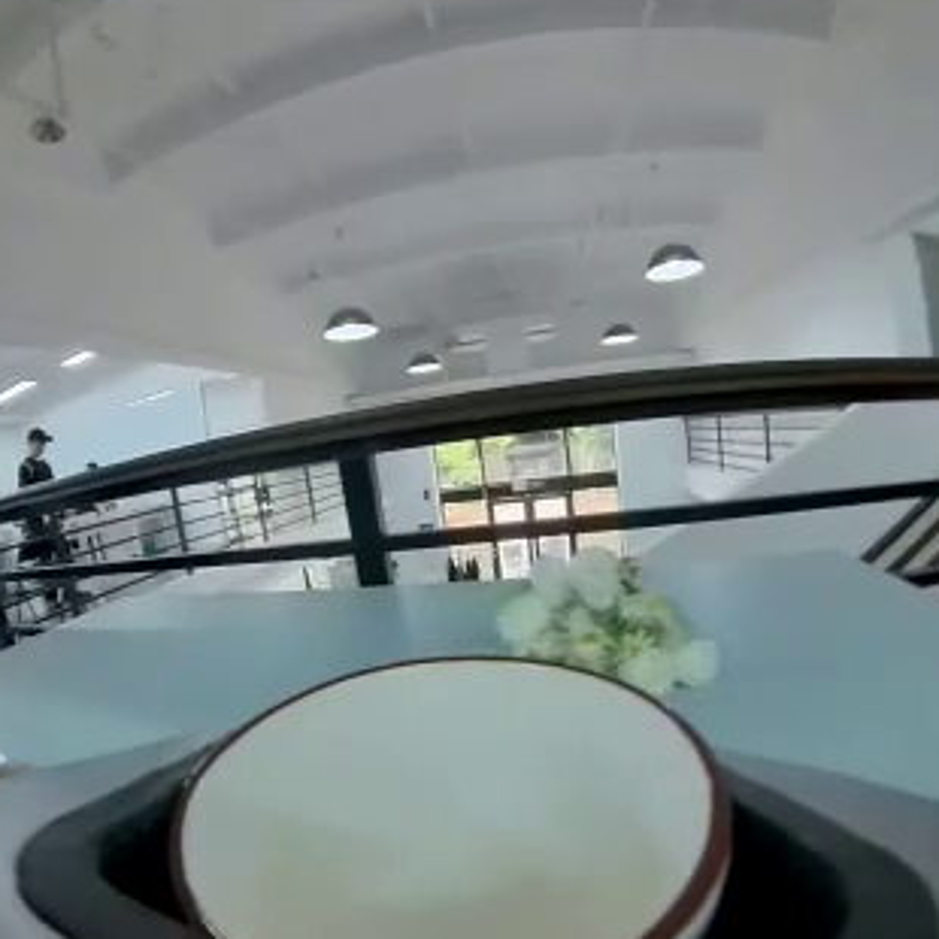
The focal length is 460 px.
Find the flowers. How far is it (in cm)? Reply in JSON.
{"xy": [607, 625], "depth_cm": 32.1}
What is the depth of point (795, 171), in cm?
271.5
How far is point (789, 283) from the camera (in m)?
3.514
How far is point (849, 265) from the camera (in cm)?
263.2
